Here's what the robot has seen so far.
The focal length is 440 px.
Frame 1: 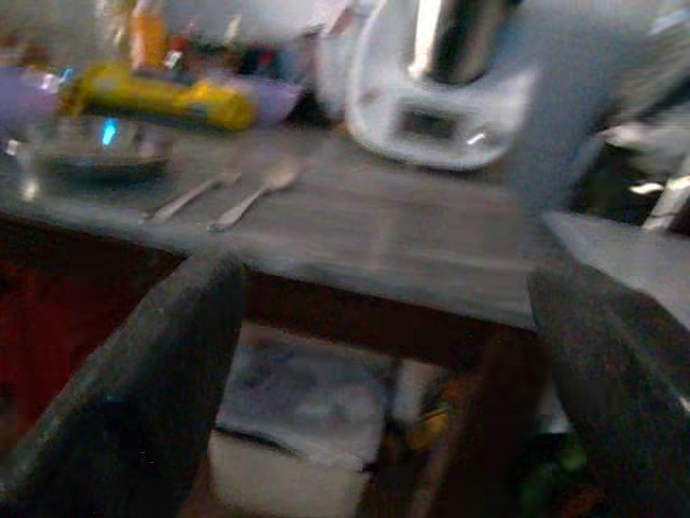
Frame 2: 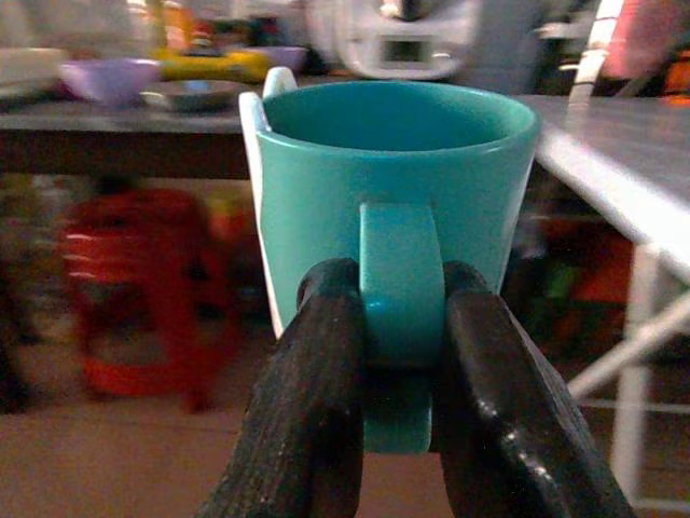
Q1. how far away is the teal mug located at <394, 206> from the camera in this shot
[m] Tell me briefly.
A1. Around 0.090m.

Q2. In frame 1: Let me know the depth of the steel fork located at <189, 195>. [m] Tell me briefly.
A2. Close to 0.443m.

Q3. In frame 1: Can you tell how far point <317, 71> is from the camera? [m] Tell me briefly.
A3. Close to 0.875m.

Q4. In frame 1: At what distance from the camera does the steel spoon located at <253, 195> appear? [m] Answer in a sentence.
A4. I'd estimate 0.471m.

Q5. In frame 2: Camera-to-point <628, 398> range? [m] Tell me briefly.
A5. Roughly 0.706m.

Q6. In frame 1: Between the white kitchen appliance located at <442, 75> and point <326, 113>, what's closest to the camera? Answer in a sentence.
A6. The white kitchen appliance located at <442, 75> is closest.

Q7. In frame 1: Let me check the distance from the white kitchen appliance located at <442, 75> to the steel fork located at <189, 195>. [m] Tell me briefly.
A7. About 0.441m apart.

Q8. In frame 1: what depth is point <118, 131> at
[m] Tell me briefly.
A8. 0.495m.

